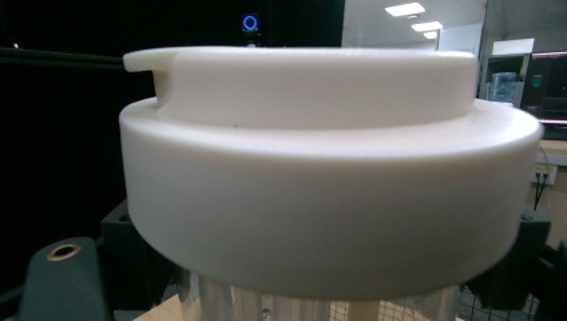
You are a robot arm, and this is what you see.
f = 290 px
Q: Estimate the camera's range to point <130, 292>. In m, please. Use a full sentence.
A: The z-distance from the camera to point <130, 292> is 0.076 m.
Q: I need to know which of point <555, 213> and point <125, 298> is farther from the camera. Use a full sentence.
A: Of point <555, 213> and point <125, 298>, the more remote from the camera is point <555, 213>.
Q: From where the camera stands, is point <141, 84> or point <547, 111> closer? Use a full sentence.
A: In the depth comparison of point <141, 84> and point <547, 111>, the closer one is point <141, 84>.
